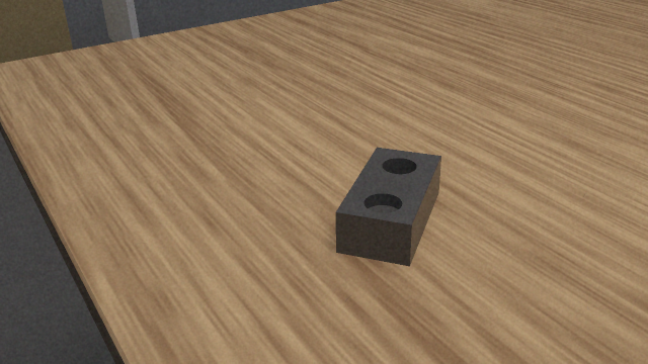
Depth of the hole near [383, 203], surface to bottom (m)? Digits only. 0.009
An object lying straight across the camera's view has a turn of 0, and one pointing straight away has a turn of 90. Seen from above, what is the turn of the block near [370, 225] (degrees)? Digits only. 70
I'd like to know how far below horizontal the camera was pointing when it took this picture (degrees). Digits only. 29
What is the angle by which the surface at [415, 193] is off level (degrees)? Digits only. 0
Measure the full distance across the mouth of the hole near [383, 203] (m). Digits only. 0.024
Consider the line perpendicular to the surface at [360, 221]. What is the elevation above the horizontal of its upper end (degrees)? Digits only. 1
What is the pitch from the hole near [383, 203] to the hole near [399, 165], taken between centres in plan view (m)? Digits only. 0.052
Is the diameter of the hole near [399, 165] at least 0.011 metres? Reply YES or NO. YES
